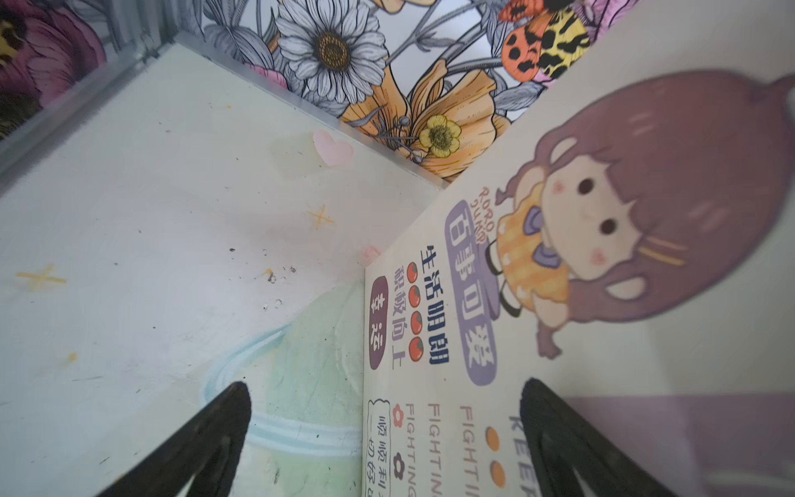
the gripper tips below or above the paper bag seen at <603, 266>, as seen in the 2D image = below
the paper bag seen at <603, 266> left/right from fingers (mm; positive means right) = 76
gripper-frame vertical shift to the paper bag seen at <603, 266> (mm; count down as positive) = -36
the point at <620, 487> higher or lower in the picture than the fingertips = lower
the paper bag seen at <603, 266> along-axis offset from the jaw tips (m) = 0.02
